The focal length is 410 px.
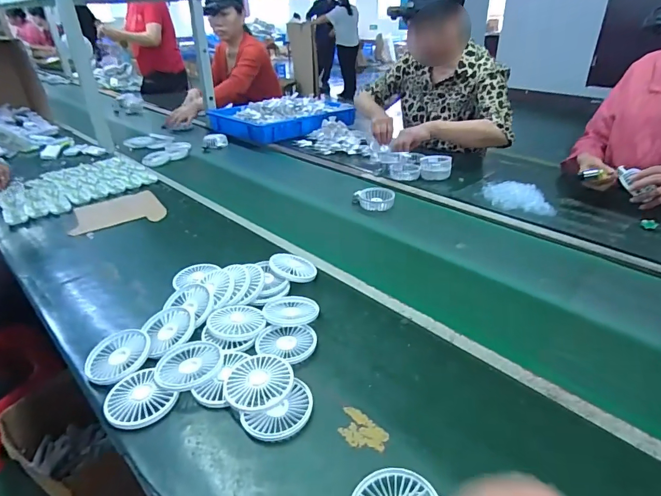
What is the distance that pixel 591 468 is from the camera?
418 mm

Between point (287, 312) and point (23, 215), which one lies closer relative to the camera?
point (287, 312)

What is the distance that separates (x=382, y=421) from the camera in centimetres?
49.3

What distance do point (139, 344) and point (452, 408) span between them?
1.465ft

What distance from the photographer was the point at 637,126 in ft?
3.239

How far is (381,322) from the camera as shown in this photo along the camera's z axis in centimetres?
63.5

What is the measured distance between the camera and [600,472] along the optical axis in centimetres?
41.6

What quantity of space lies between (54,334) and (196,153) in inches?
35.92

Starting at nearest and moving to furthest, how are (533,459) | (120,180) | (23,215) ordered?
(533,459) → (23,215) → (120,180)

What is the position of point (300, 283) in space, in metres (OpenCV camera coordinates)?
(-0.053, 0.063, 0.736)

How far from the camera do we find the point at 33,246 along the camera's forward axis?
904mm

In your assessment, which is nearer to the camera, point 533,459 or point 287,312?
point 533,459

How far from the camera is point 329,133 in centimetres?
145.3

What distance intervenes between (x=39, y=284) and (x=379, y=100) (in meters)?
1.178

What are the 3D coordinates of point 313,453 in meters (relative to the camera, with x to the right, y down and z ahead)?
(-0.019, 0.233, 0.463)

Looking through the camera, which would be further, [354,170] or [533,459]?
[354,170]

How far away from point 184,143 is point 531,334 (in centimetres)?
132.4

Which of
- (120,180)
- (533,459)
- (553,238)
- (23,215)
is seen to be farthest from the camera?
(120,180)

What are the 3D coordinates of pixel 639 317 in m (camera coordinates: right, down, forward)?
(0.500, 0.112, 0.638)

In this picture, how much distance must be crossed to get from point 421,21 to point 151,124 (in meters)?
1.605

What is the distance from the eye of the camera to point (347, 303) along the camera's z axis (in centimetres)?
67.6

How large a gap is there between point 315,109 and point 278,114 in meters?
0.182

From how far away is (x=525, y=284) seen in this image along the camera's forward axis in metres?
0.753
